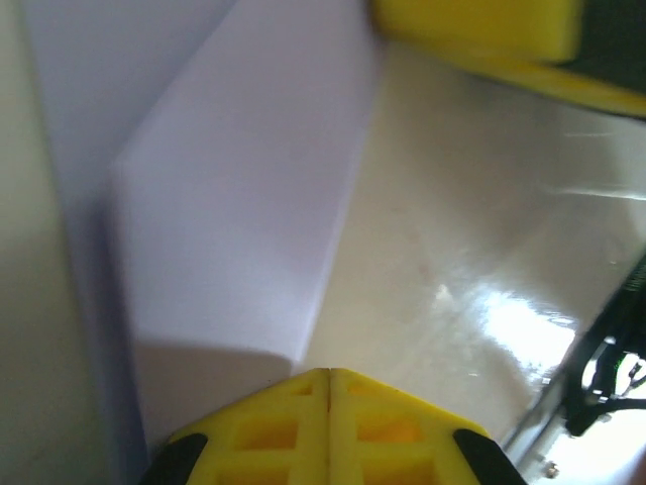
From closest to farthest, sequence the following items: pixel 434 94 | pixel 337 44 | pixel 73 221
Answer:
1. pixel 73 221
2. pixel 337 44
3. pixel 434 94

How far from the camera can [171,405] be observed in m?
0.078

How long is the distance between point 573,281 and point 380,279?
14.8 cm

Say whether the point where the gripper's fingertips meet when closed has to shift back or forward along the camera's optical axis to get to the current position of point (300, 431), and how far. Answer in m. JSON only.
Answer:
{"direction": "back", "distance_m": 0.029}

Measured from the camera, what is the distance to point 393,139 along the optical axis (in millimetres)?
98

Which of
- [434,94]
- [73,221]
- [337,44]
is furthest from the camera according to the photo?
[434,94]

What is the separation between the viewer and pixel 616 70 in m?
0.060

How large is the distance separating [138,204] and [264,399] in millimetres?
42

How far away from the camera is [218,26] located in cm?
6.6

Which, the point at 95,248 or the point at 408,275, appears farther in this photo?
the point at 408,275

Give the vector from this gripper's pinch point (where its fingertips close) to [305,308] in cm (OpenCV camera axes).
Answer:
(-0.6, -1.9, 0.1)

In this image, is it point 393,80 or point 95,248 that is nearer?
point 95,248

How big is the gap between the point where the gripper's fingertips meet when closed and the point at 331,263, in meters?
0.030

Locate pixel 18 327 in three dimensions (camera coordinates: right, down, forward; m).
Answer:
(-0.046, 0.013, 0.059)

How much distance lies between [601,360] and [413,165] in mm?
234

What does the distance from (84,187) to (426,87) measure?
8.1 cm

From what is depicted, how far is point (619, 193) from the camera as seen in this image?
213mm

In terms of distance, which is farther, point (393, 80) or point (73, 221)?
point (393, 80)

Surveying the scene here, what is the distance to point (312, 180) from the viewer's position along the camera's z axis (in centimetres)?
8.6

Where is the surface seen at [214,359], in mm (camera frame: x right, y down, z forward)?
(-23, 24, 82)

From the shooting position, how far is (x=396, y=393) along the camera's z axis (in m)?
0.077

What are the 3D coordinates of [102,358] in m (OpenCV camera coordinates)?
(-0.038, 0.020, 0.068)

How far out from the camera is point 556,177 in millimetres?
161

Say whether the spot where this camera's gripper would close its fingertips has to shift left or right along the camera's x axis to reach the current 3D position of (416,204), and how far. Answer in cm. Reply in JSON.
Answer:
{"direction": "right", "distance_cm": 2.4}

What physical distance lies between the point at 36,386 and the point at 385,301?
80 mm

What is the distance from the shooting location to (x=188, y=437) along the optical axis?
63mm
